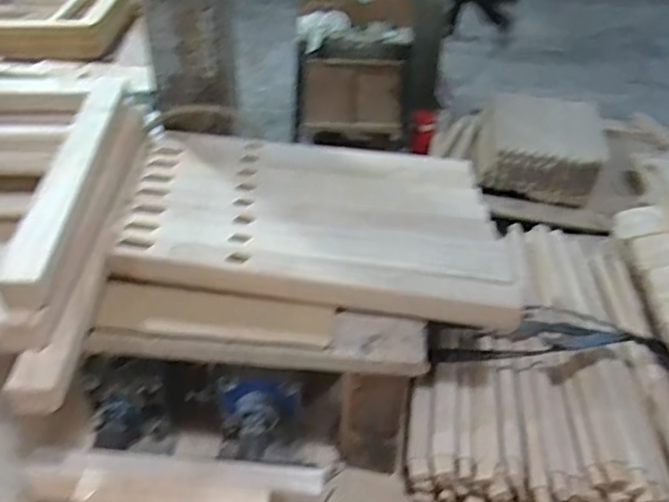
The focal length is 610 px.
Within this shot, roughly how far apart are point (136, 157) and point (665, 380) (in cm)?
70.8

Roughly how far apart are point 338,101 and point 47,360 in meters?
1.986

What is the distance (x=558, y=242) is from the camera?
0.909m

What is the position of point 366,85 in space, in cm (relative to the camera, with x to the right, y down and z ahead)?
(12.2, -62.2, 230.1)

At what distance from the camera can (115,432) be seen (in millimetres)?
675

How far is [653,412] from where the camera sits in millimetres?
708

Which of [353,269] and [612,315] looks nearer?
[353,269]

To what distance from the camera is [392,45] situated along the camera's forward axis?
2.203 meters

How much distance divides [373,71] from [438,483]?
1835mm

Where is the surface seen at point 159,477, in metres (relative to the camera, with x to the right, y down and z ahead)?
(-0.167, 0.215, 0.581)

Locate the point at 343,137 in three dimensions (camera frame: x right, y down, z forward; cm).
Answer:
(3.7, -46.5, 249.9)

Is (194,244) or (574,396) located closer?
(194,244)

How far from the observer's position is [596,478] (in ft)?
2.073

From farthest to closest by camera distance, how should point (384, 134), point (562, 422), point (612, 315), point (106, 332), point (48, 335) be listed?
point (384, 134) > point (612, 315) > point (562, 422) > point (106, 332) > point (48, 335)

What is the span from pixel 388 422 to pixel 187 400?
239 millimetres

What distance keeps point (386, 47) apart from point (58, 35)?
112.0 centimetres

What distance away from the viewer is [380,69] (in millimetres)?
2257

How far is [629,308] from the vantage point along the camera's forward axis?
83.6cm

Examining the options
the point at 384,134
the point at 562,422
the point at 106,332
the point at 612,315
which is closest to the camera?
the point at 106,332

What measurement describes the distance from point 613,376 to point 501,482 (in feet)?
0.664

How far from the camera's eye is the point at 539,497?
616 mm

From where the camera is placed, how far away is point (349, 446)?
68.5cm
